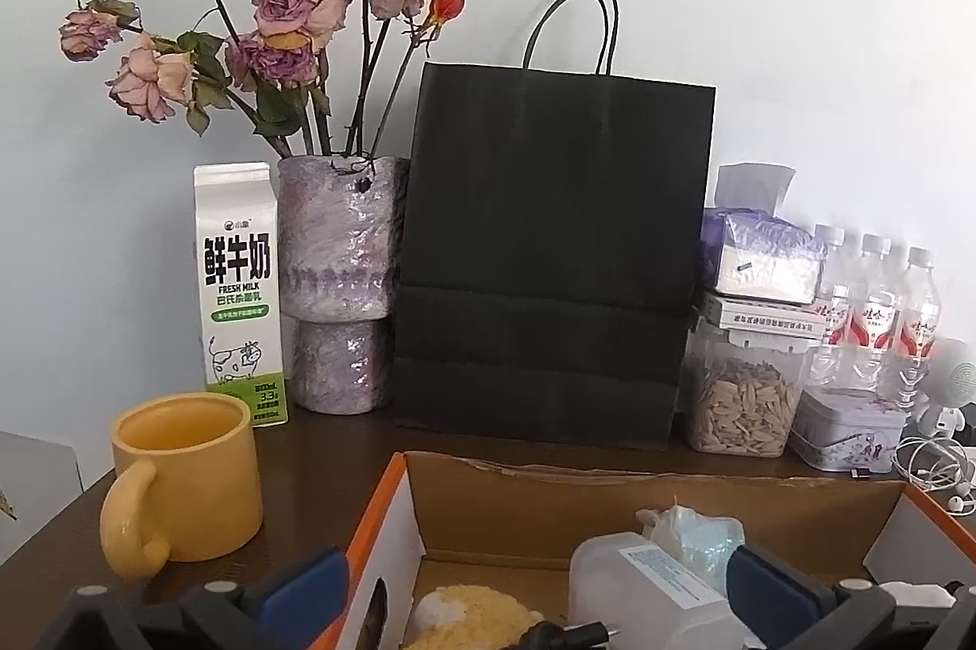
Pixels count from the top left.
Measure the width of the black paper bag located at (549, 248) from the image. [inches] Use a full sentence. The black paper bag located at (549, 248) measures 9.7 inches across.
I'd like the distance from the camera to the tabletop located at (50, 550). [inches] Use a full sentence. From the look of it, the tabletop located at (50, 550) is 11.1 inches from the camera.
